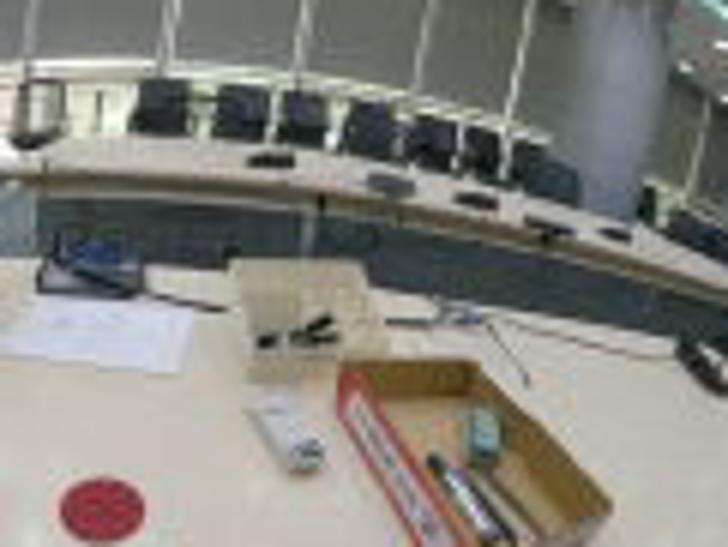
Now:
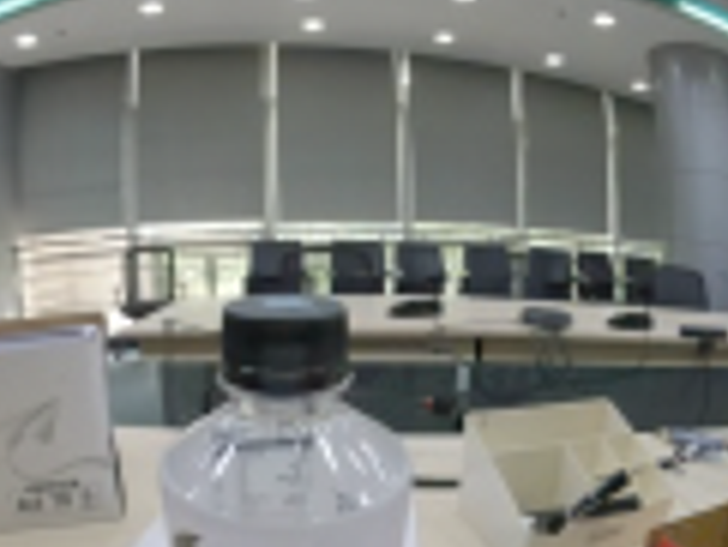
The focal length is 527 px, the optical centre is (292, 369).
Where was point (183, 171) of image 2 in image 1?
[85, 10]
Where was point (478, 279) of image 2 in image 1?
[360, 135]
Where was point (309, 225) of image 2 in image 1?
[203, 65]
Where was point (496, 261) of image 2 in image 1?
[381, 121]
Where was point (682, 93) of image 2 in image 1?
[606, 11]
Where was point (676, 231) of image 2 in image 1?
[566, 129]
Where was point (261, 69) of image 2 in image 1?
out of view
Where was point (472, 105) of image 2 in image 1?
out of view
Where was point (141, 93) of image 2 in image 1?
out of view
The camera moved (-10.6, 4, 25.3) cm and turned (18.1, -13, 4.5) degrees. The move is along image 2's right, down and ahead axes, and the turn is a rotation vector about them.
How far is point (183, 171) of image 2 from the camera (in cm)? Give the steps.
Match in image 1: (85, 10)
Lens distortion: too large to triangulate
Depth by eye ≈ 480.7 cm
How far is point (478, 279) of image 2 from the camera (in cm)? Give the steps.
Match in image 1: (360, 135)
Lens distortion: too large to triangulate
Depth by eye ≈ 480.7 cm
